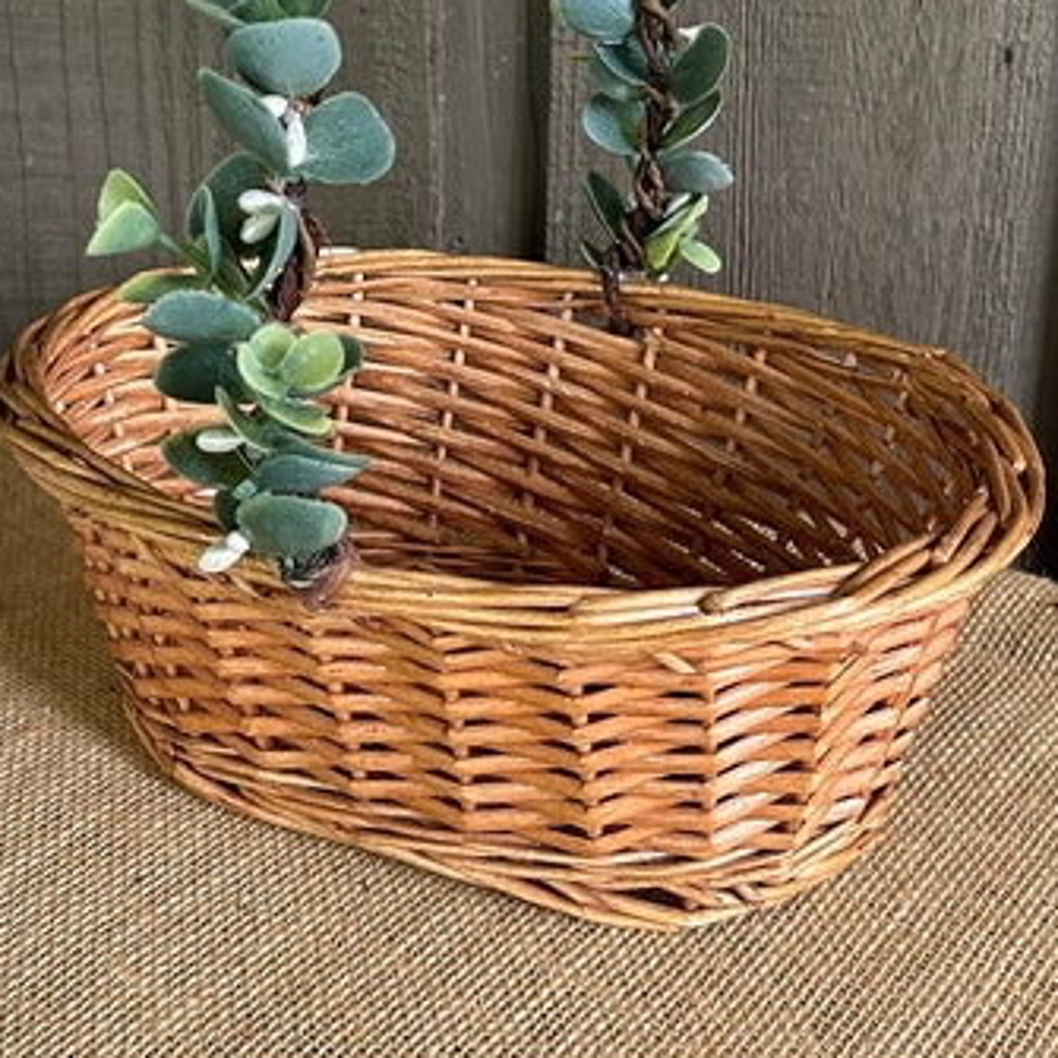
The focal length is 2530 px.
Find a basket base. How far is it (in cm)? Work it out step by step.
Pixel: (529, 866)
Opposite edges: (156, 765), (844, 866)
Size in the image = sqrt((844 - 156)^2 + (866 - 765)^2) = 695 px
True size: about 18.1 cm
Depth = focal length * true size / size in the image = 2530 * 18.1 / 695 = 65.9 cm
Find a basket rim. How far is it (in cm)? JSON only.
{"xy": [563, 598], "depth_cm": 60.5}
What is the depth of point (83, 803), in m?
0.708
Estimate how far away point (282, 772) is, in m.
0.692
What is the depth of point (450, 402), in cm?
83.0
